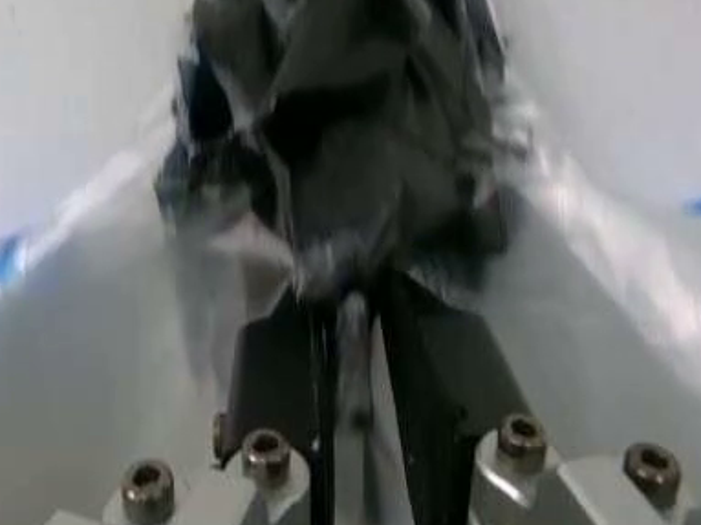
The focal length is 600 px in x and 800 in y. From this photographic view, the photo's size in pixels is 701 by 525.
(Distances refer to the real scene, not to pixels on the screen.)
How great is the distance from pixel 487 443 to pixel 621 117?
10.6 cm

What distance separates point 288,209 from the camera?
0.123 m

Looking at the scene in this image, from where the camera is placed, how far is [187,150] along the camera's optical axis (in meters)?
0.139

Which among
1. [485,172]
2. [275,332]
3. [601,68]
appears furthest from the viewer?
[601,68]

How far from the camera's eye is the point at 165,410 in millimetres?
149

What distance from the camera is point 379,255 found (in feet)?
0.391

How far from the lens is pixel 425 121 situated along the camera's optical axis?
0.423 feet

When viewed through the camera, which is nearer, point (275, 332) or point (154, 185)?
point (275, 332)

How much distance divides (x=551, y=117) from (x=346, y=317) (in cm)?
8.1

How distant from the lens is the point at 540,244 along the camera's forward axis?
0.143 meters

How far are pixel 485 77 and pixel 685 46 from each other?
5.9 cm

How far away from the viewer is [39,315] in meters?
0.140

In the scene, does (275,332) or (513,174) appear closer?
(275,332)

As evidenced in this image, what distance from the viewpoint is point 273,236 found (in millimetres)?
136

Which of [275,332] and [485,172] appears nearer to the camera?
[275,332]

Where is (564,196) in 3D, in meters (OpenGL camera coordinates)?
(0.049, 0.011, -0.145)

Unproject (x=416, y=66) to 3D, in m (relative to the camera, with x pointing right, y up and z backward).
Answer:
(0.014, 0.031, -0.131)

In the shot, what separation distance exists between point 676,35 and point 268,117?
112mm

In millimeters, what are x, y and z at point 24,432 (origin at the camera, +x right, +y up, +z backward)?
(-83, -32, -142)

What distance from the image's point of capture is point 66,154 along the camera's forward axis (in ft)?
0.600

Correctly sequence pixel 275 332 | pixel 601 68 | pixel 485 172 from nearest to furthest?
pixel 275 332 < pixel 485 172 < pixel 601 68

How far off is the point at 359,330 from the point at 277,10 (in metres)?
0.054
